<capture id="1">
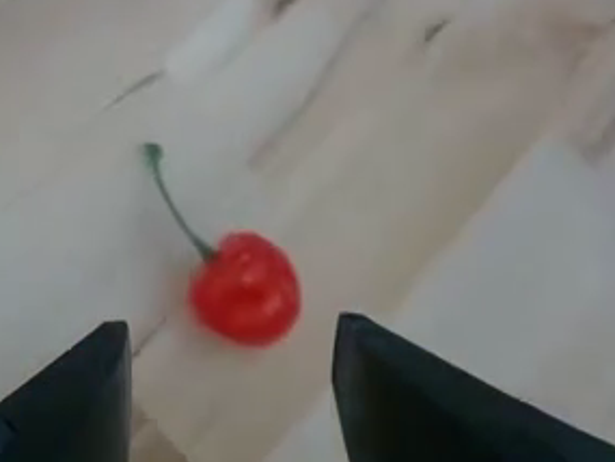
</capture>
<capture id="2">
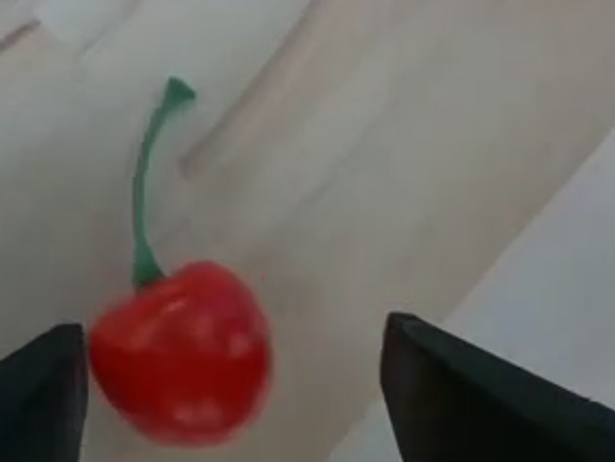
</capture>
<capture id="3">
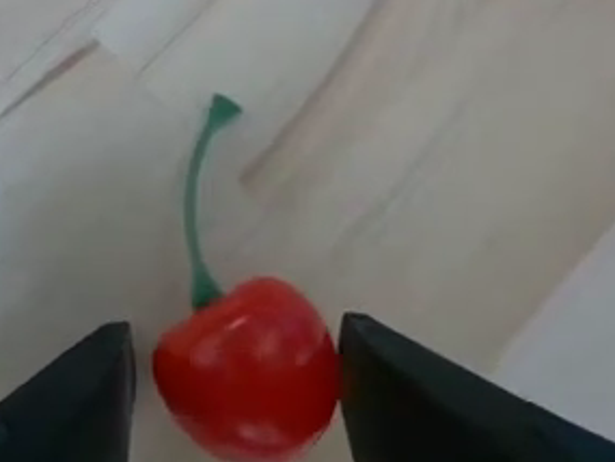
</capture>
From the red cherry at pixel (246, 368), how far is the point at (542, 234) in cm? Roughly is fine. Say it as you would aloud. Six centimetres
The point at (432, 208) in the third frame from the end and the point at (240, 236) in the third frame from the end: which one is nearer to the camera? The point at (240, 236) in the third frame from the end
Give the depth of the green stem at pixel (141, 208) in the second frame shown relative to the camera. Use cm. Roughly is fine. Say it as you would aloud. Eleven centimetres
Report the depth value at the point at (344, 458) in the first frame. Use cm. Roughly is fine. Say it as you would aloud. Eighteen centimetres
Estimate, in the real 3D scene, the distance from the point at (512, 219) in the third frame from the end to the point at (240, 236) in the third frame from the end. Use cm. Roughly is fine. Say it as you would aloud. Nine centimetres
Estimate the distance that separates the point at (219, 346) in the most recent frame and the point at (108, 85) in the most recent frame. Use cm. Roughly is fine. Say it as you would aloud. Four centimetres
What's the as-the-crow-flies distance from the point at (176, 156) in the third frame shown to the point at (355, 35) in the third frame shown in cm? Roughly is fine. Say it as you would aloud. Four centimetres
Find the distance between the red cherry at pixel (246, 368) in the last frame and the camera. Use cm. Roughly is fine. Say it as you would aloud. Nine centimetres
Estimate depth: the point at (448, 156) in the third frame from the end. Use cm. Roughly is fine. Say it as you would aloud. Twenty-one centimetres
